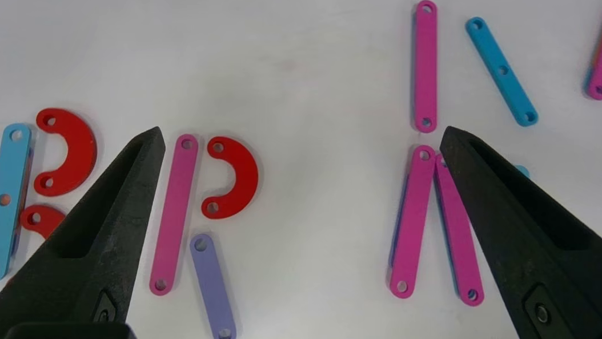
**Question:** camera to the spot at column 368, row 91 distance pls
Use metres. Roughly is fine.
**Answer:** About 0.34 metres from the camera.

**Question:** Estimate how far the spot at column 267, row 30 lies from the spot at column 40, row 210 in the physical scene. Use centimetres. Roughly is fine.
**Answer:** About 24 centimetres apart.

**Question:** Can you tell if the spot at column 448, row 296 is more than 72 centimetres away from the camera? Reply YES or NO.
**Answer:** NO

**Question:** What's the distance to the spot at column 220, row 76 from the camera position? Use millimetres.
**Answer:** Looks like 323 millimetres.

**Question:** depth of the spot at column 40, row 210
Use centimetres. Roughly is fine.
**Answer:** Its depth is about 27 centimetres.

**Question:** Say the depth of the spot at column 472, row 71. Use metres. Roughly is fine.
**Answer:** Roughly 0.37 metres.

